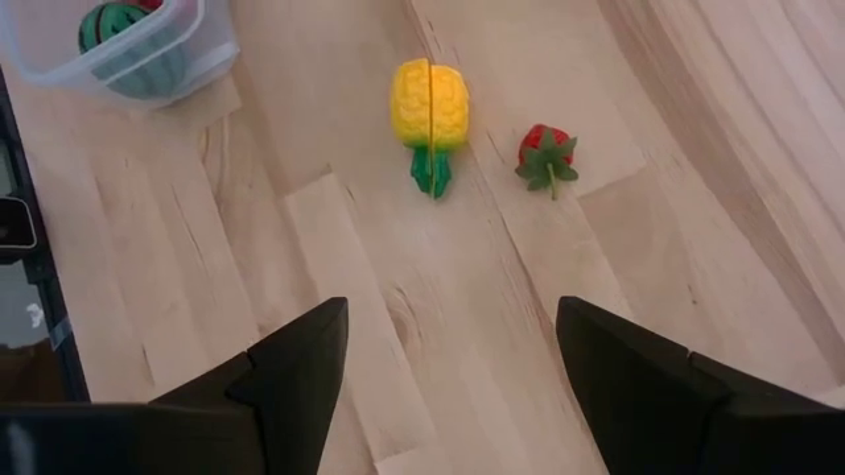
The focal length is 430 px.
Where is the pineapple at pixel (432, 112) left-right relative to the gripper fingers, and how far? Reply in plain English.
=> 0.4 centimeters to the left to line up with the pineapple at pixel (432, 112).
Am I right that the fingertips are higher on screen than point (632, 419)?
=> Yes.
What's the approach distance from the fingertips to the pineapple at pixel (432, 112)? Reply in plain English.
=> Approx. 16.0 centimeters.
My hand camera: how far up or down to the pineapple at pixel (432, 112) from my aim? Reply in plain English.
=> Moving 3.8 centimeters up aligns it.
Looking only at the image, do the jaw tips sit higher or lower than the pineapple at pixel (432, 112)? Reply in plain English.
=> The jaw tips are lower in the image.
